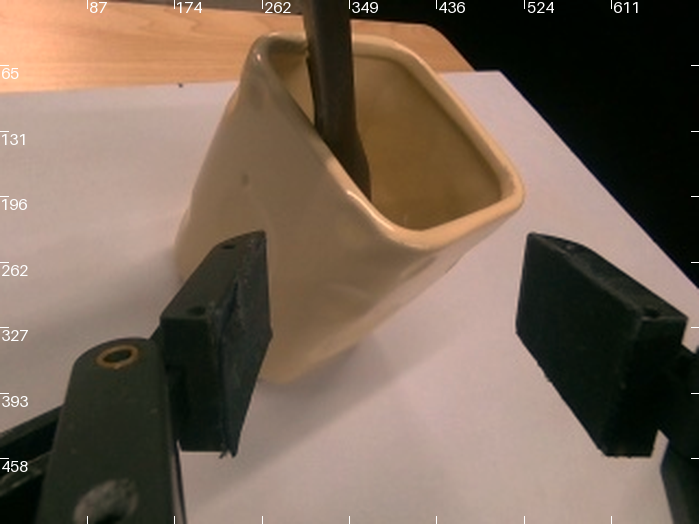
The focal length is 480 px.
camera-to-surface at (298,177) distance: 0.129 metres
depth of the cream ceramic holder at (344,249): 0.125 metres
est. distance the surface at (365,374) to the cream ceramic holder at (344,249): 0.117 metres
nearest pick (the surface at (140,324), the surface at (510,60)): The surface at (140,324)
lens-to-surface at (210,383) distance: 0.071 metres
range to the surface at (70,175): 0.208 metres
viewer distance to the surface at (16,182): 0.195 metres
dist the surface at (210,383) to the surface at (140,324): 0.131 metres
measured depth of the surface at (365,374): 0.226 metres
